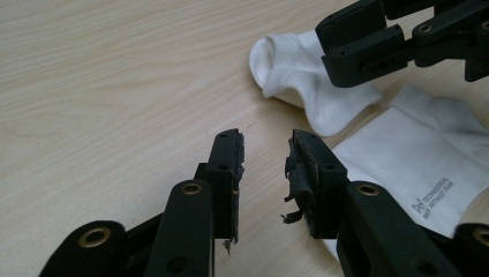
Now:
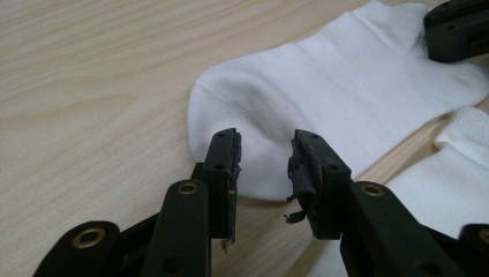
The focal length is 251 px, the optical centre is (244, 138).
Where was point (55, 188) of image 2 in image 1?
[155, 124]
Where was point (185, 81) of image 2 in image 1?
[227, 67]
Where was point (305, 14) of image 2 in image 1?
[302, 30]
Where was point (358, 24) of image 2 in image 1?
hidden
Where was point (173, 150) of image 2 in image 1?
[225, 106]
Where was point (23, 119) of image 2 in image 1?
[127, 85]
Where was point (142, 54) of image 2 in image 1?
[197, 50]
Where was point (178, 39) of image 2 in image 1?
[219, 42]
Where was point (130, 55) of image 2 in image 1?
[189, 50]
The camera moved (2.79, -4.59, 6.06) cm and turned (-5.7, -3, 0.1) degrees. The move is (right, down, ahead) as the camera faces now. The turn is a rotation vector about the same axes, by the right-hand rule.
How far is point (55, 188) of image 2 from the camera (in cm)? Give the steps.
In image 1: (155, 124)
Lens distortion: small
With the camera's turn undone = (155, 124) rotated by (5.7, 3, -0.1) degrees = (169, 99)
Parallax in x = 169 − 55 = 114 px
Pixels from centre = 169 − 244 = -75 px
Depth = (focal length × move right − pixels from centre × move ahead) / parallax = (251 × 2.79 − (-75) × 6.06) / 114 = (700.29 − (-454.5)) / 114 = 1154.79 / 114 = 10.1 cm
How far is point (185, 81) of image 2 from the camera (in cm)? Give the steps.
In image 1: (227, 67)
Lens distortion: small
With the camera's turn undone = (227, 67) rotated by (5.7, 3, -0.1) degrees = (240, 39)
Parallax in x = 240 − 185 = 55 px
Pixels from centre = 240 − 244 = -4 px
Depth = (focal length × move right − pixels from centre × move ahead) / parallax = (251 × 2.79 − (-4) × 6.06) / 55 = (700.29 − (-24.24)) / 55 = 724.53 / 55 = 13.2 cm
